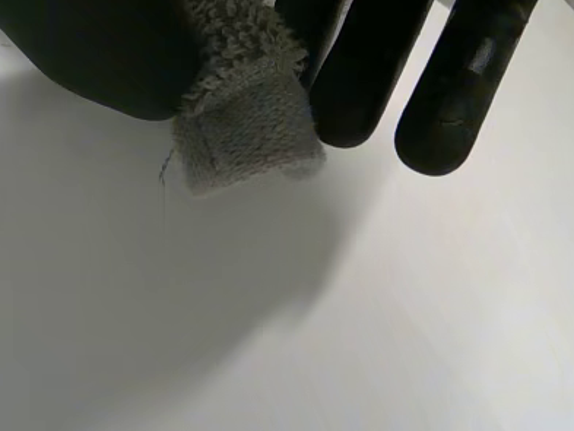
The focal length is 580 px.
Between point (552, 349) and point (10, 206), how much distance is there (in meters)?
0.190

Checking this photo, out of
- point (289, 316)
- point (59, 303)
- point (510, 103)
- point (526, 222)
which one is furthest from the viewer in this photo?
point (510, 103)

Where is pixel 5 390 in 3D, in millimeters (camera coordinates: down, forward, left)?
(32, 106, 52)

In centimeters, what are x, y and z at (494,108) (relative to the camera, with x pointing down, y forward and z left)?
(-5.6, 30.2, -10.8)

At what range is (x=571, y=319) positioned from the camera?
237 mm

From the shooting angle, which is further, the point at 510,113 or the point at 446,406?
the point at 510,113

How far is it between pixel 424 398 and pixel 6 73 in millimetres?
140

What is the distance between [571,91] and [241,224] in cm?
33.9

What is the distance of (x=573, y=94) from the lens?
0.406 m

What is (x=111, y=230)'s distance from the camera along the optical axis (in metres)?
0.132

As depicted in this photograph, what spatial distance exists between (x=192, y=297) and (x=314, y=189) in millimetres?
62

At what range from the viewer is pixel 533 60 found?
1.287ft

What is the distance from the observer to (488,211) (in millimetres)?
240

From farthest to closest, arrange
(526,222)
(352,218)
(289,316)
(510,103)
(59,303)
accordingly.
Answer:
(510,103) → (526,222) → (352,218) → (289,316) → (59,303)

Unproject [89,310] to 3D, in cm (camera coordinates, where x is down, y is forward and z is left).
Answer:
(2.0, 12.1, 4.1)

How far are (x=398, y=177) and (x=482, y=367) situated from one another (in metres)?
0.070

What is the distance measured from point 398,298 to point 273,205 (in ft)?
0.159

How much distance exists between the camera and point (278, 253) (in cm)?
16.0

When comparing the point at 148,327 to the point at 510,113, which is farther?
the point at 510,113

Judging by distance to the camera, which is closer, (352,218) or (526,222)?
(352,218)

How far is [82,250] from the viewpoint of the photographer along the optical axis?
0.414 ft

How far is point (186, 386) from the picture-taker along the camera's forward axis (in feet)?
0.416

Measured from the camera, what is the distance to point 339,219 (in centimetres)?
18.3
